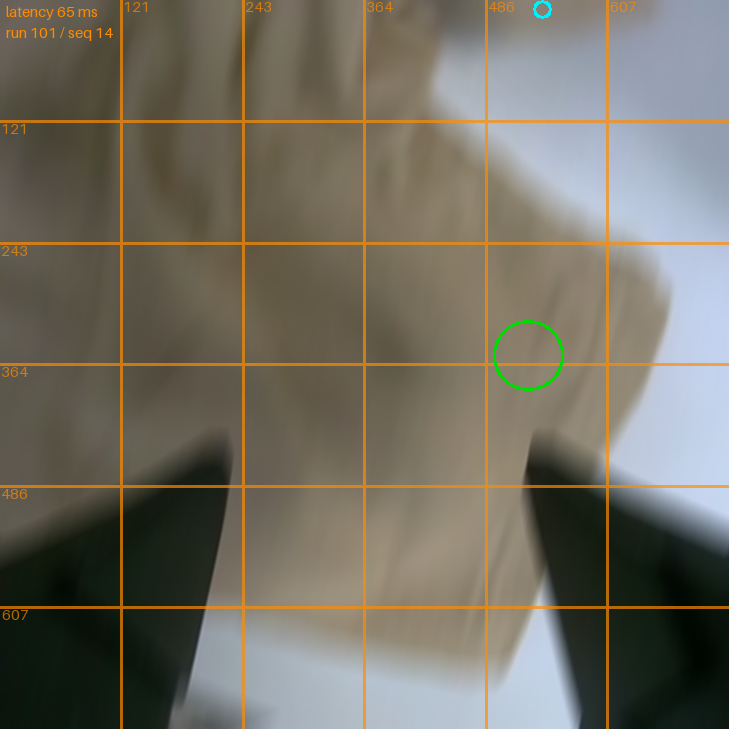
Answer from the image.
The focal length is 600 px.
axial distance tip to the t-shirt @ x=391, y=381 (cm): 4.5
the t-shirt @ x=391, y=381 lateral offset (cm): right: 0.5
